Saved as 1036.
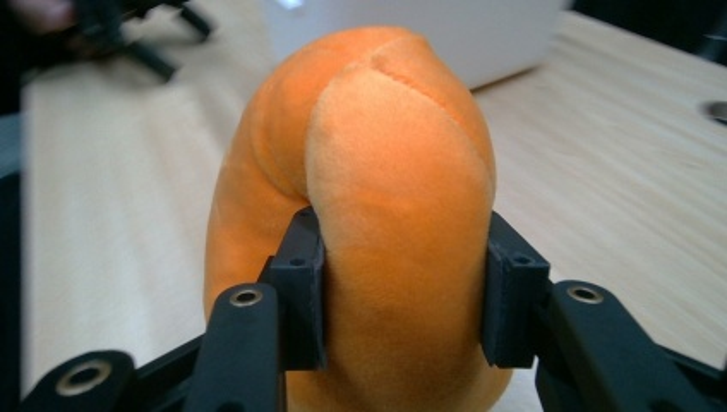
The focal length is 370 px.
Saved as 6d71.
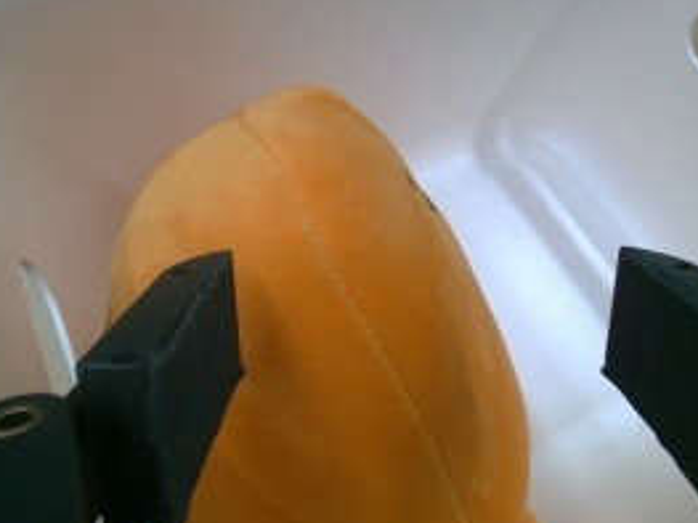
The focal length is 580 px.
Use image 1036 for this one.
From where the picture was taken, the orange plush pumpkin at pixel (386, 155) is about 2.9 inches away.
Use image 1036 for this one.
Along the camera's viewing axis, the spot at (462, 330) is 3.0 inches out.
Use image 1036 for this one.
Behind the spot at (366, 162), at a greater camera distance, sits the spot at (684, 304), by 4.8 inches.
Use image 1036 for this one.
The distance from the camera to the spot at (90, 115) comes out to 12.9 inches.
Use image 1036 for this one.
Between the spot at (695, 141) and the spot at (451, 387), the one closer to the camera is the spot at (451, 387).
